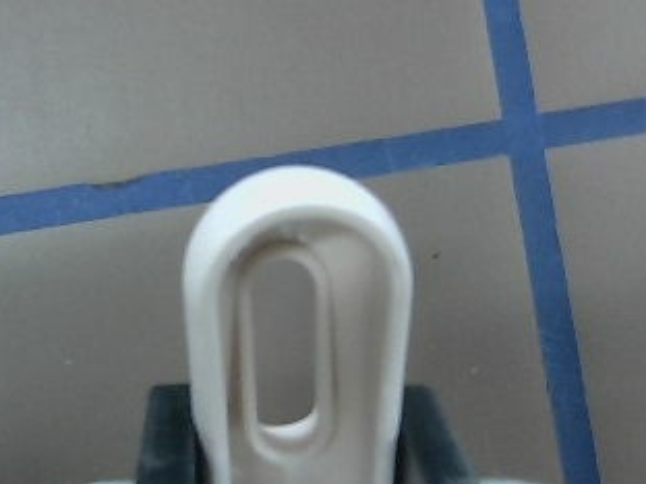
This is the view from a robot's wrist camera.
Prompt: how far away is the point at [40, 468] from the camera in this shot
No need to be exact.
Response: 0.25 m

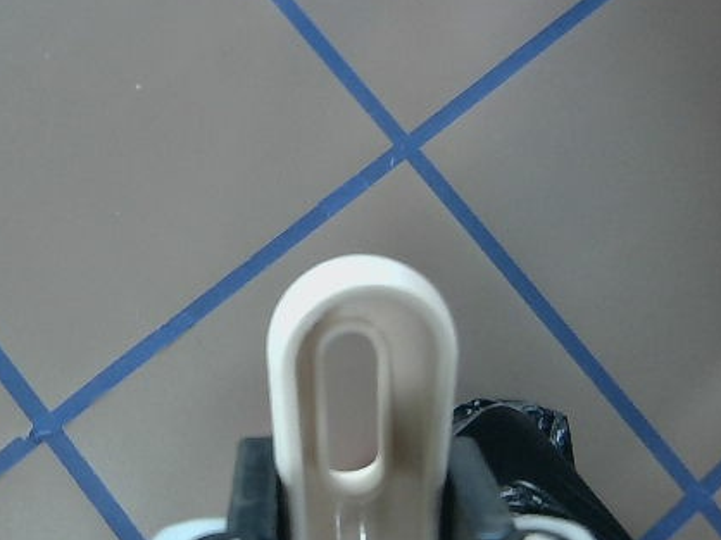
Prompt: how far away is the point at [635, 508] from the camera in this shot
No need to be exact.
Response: 0.42 m

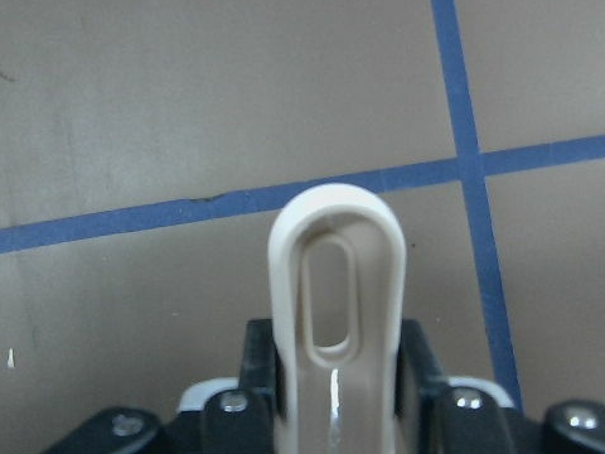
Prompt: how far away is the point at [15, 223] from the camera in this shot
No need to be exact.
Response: 0.24 m

